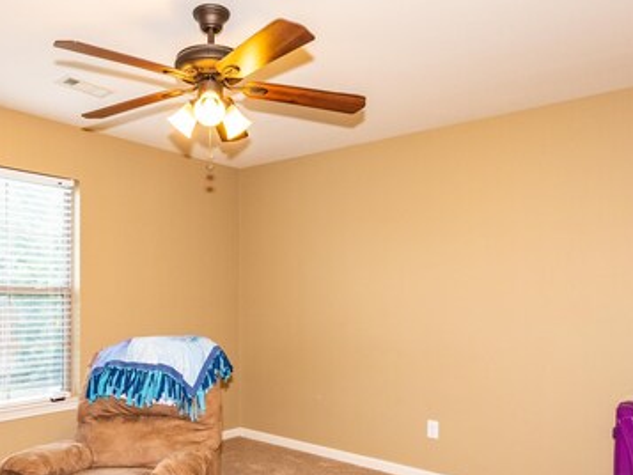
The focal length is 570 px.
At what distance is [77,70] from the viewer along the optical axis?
3.00 m

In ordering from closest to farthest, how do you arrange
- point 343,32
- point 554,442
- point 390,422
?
point 343,32, point 554,442, point 390,422

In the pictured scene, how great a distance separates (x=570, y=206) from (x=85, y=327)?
3328 mm

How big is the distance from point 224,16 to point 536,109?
7.63 feet

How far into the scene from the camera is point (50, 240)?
3.81 m

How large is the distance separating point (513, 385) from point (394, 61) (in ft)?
7.25

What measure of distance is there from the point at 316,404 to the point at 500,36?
10.3 feet

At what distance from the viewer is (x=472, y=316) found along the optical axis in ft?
13.4

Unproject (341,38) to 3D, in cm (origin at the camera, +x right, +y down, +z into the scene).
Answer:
(10, -94, 283)

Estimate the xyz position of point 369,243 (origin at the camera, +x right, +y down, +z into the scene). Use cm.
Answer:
(40, 6, 463)

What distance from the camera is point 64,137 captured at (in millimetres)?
3905

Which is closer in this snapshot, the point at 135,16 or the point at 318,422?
the point at 135,16

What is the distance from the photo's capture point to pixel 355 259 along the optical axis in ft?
15.4

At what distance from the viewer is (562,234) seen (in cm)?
377

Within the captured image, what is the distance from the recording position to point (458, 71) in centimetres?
330

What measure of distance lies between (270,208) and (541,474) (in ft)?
9.83

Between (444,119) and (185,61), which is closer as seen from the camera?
(185,61)

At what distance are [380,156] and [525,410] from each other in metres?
2.11

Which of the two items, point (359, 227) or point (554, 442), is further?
point (359, 227)

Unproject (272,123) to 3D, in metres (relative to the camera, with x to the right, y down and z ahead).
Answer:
(-0.33, -0.80, 4.09)

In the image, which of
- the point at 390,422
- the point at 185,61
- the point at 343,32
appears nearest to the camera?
the point at 185,61

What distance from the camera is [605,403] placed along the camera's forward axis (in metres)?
3.55

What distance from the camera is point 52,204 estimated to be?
151 inches
